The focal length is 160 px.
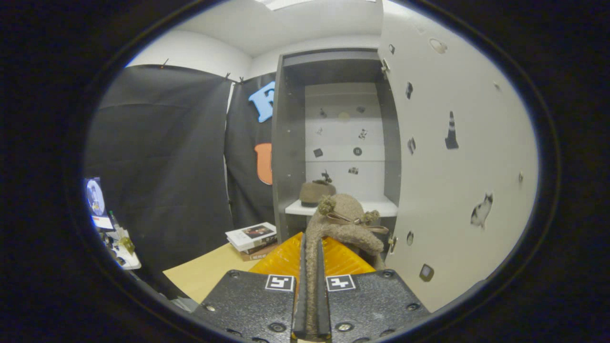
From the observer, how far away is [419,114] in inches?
8.44

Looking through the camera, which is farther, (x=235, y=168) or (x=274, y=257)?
(x=235, y=168)

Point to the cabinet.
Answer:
(288, 143)

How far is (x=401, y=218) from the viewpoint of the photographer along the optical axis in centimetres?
32.5

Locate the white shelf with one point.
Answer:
(376, 207)

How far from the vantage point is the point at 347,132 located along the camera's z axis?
2.092 ft

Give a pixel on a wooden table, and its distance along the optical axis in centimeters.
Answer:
(205,271), 43.1 centimeters

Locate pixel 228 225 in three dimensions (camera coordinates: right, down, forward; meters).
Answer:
(-0.633, 0.425, 1.054)

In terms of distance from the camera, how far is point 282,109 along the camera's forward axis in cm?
43.5

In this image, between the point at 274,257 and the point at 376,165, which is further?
the point at 376,165

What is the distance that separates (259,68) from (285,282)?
2067 mm

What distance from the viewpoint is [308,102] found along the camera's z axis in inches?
26.45

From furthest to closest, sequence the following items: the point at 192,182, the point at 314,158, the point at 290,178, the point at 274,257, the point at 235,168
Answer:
the point at 235,168, the point at 192,182, the point at 314,158, the point at 290,178, the point at 274,257

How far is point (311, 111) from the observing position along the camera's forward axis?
2.199 ft

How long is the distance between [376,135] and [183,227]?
4.280 feet

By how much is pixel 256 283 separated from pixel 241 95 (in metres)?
1.354

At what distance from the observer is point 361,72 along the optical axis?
0.464m

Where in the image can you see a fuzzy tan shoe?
(346, 224)

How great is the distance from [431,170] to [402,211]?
16.4 cm

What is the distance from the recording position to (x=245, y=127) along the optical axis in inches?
39.73

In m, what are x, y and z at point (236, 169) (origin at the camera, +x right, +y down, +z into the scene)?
(-0.522, -0.068, 1.027)
